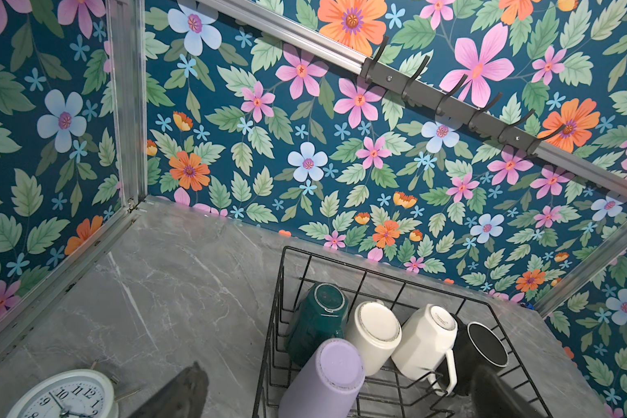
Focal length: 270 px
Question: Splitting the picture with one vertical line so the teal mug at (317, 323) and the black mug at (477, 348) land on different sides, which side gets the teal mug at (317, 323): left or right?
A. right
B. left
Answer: B.

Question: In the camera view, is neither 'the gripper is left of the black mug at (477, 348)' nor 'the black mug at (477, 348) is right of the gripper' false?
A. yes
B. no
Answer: A.

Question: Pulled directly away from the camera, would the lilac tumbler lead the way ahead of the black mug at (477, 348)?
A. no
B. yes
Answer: A.

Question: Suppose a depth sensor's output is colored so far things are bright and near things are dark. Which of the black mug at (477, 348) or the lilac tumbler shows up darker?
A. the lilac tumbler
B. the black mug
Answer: A.

